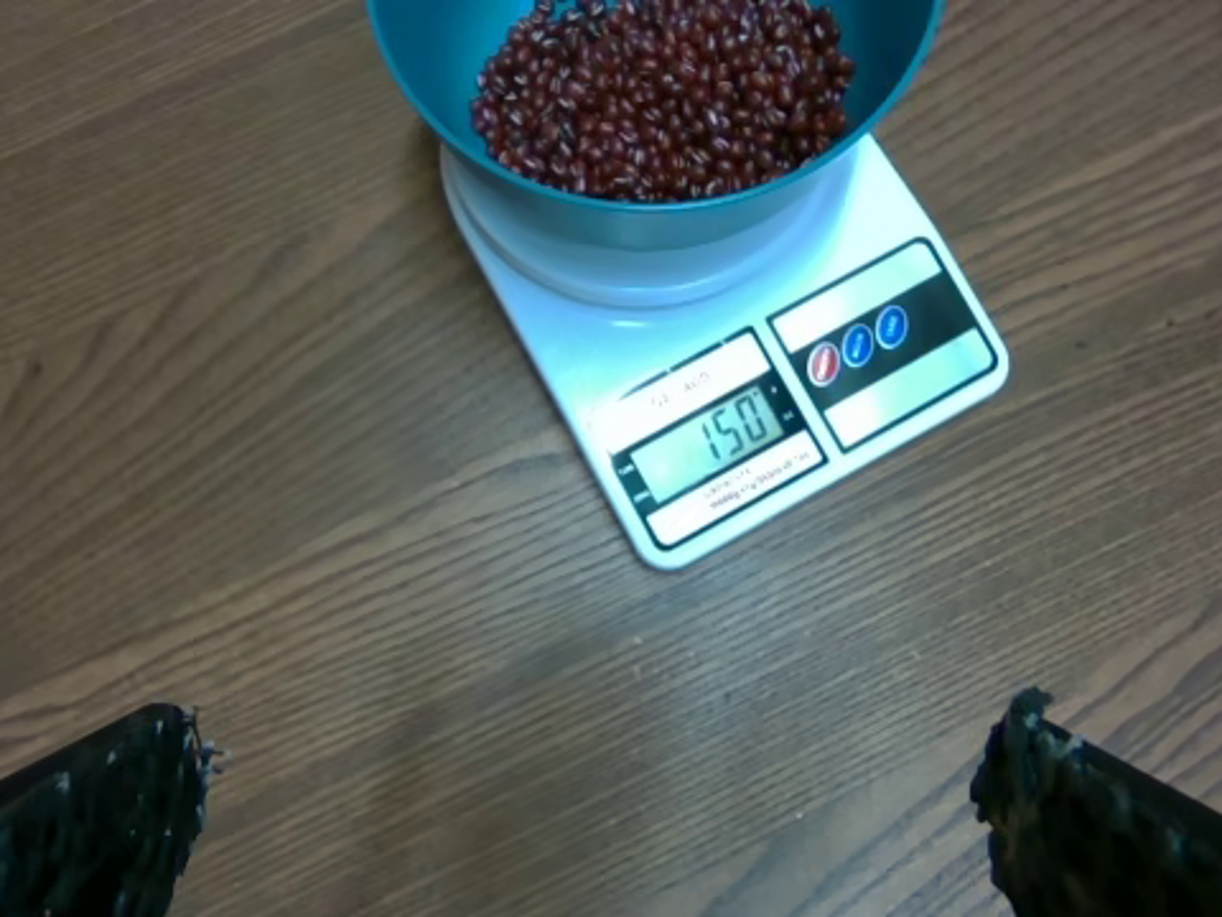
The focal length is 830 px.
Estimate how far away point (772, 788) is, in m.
0.283
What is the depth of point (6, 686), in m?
0.298
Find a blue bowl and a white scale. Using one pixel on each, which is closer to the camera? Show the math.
Blue bowl: pixel (439, 36), depth: about 26.7 cm
White scale: pixel (749, 357), depth: about 29.4 cm
Compare the depths: 26.7 < 29.4
Closer to the camera: blue bowl
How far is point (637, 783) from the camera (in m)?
0.285
